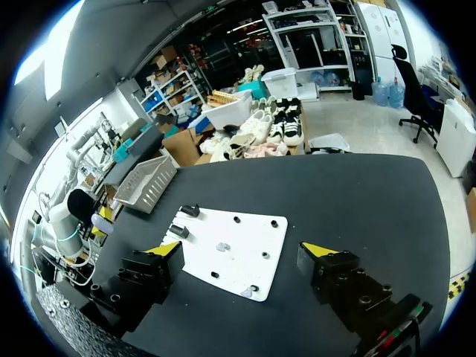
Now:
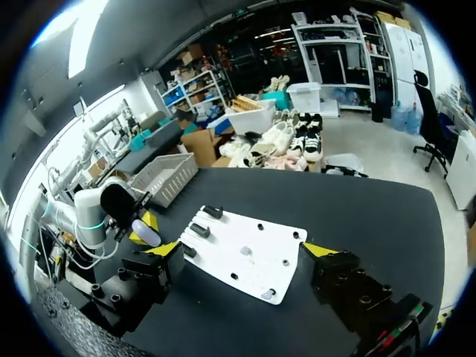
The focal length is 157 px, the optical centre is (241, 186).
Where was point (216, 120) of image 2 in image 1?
[196, 119]
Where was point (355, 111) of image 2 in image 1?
[335, 92]
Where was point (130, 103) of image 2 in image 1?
[109, 115]
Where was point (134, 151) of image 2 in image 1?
[120, 162]
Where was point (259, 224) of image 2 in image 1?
[235, 217]
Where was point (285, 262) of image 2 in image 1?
[264, 254]
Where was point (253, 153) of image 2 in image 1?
[232, 146]
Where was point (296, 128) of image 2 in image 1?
[274, 115]
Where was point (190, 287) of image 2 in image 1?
[176, 290]
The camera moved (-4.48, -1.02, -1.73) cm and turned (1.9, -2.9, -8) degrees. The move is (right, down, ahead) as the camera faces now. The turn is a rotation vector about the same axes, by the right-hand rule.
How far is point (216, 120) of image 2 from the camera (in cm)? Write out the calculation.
In image 1: (196, 119)
Lens distortion: too large to triangulate
Estimated depth: about 234.5 cm
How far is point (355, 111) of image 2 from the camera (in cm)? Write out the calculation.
In image 1: (335, 92)
Lens distortion: too large to triangulate
Estimated depth: about 218.3 cm
